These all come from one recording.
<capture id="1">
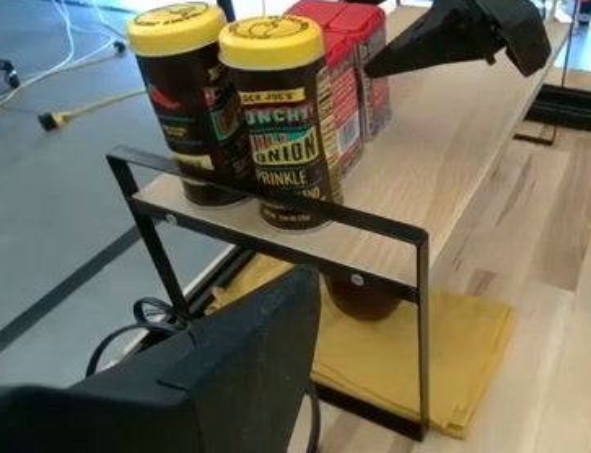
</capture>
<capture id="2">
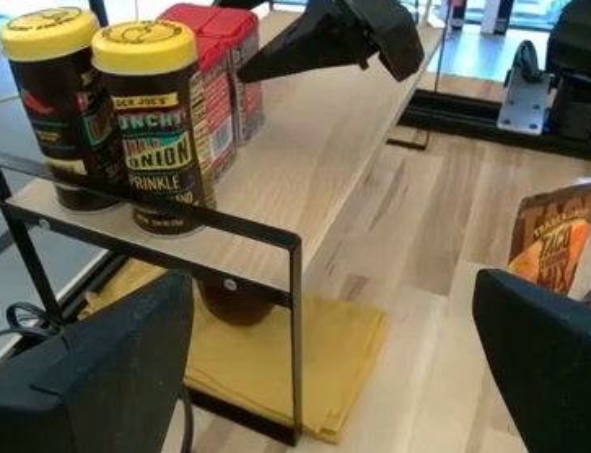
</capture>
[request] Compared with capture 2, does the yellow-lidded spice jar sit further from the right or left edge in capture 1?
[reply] left
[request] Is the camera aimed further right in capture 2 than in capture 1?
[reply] yes
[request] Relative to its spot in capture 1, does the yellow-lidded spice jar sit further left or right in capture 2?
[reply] left
